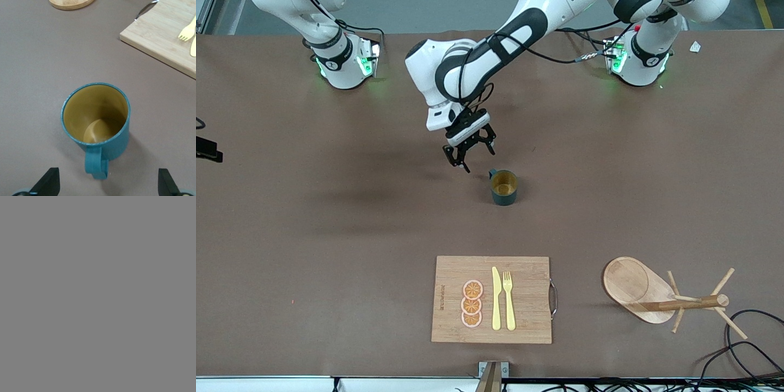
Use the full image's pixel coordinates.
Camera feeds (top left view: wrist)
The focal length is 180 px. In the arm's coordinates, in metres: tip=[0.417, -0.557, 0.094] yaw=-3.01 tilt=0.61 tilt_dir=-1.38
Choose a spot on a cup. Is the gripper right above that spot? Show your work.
Cup: at (96, 119)
Where the gripper would land: (116, 191)
Offset right in the image ≈ -0.033 m
Offset up in the image ≈ 0.113 m
Image right, in the arm's axes = (cos(yaw), sin(yaw)) = (cos(-3.01), sin(-3.01)) = (-0.991, -0.131)
Image up, in the arm's axes = (-sin(yaw), cos(yaw)) = (0.131, -0.991)
Move = offset right × image right + offset up × image up = -0.033 × (-0.991, -0.131) + 0.113 × (0.131, -0.991) = (0.048, -0.108) m
New position = tip + move = (0.417, -0.557) + (0.048, -0.108) = (0.465, -0.665) m
Distance to move = √(0.048² + (-0.108)²) = 0.118 m
Lined up (within 0.02 m)? 0.118 ≥ 0.02, so no
